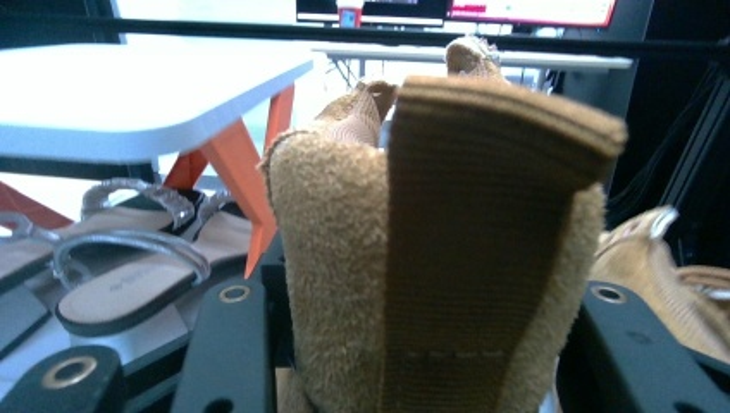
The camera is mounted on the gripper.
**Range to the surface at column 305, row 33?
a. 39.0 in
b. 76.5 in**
a

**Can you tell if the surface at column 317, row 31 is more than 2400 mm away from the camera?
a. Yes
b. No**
b

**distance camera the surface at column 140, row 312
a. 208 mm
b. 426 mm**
a

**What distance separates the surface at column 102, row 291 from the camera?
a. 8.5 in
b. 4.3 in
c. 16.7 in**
a

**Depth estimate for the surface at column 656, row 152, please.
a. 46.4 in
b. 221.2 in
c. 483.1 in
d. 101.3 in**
a

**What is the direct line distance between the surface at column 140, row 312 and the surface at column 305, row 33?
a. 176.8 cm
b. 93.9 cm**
b

